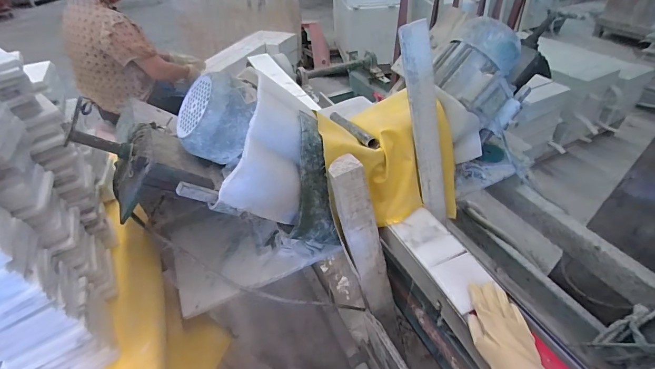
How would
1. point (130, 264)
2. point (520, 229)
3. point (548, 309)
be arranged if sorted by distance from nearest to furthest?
point (130, 264), point (548, 309), point (520, 229)

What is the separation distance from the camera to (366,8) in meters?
2.568

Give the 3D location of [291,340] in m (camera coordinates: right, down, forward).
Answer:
(-0.149, 0.651, 1.327)

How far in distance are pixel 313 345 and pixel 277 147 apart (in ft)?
3.484

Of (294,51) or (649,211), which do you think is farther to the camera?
(294,51)

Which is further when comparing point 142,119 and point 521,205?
point 521,205

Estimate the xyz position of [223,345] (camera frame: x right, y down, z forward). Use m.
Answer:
(-0.227, 0.351, 0.691)

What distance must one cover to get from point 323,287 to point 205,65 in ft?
4.866

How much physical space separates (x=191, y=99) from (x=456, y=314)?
62.0 cm

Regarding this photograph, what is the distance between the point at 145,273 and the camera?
25.74 inches

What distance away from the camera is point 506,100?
0.717m

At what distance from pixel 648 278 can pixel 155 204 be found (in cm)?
135.9

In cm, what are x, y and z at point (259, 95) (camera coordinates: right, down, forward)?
(-11.9, -15.5, 55.1)

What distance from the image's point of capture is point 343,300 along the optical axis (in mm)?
1467

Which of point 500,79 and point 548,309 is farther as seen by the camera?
point 548,309

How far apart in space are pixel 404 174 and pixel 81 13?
4.356 ft

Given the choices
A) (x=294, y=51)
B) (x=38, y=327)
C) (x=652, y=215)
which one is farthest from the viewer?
(x=294, y=51)

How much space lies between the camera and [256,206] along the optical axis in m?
0.544

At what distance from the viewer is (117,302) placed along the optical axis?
61.8 cm

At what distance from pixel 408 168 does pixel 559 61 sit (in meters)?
1.578

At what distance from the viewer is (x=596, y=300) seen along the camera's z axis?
46.94 inches

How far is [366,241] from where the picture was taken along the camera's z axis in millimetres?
687

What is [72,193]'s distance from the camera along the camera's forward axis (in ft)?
1.967
